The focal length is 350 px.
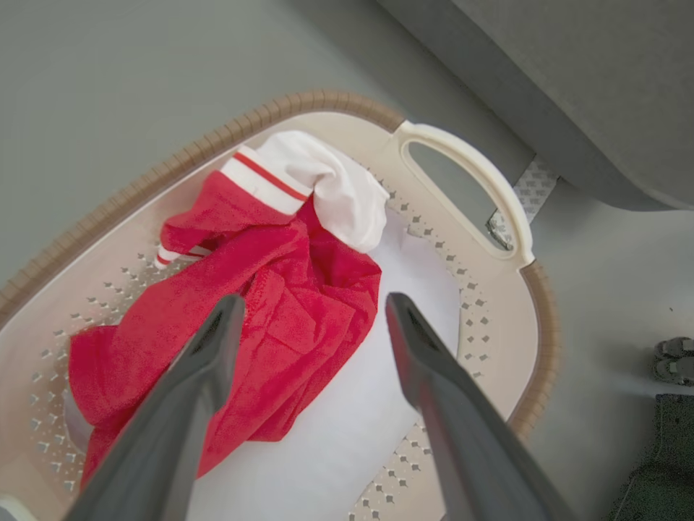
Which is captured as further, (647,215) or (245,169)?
(647,215)

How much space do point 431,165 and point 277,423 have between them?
1.064 feet

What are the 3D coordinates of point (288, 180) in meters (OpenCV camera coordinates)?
(-0.032, -0.043, 0.190)

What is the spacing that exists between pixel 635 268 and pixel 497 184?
37.4cm

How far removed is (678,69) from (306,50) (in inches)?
13.57

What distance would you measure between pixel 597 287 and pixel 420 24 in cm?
35.8

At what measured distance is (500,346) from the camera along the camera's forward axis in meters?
0.24

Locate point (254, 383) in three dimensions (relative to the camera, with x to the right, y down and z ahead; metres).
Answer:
(-0.054, 0.073, 0.202)

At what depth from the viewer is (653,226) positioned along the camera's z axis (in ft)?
1.60

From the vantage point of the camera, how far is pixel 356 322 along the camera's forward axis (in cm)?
25.5

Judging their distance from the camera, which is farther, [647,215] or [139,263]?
[647,215]

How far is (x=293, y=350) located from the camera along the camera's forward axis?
0.701ft

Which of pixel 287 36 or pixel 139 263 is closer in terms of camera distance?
pixel 139 263

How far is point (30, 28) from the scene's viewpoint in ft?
1.13

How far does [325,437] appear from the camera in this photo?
25.6cm

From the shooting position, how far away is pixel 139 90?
359mm

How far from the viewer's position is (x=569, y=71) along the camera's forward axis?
31.1 cm

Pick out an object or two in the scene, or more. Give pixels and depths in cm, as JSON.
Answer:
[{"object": "red clothing", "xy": [292, 340], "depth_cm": 21.3}]
